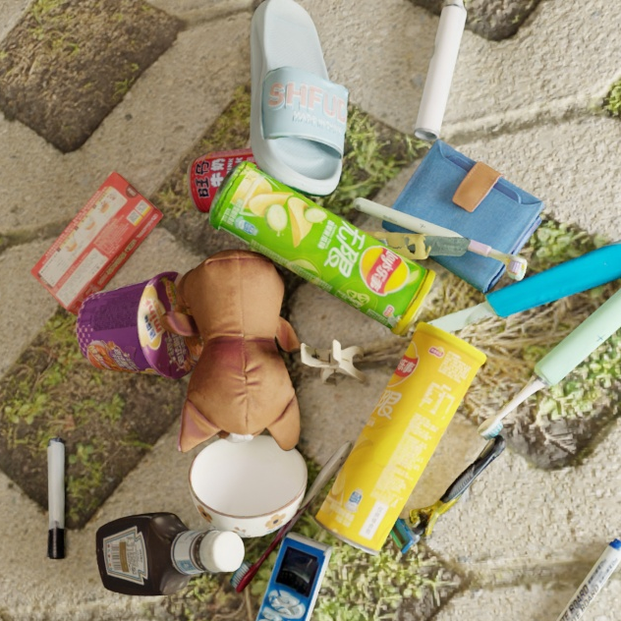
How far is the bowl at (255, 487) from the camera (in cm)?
87.3
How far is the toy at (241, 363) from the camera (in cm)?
88.9
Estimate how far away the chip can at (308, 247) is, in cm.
85.9
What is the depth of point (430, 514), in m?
0.83
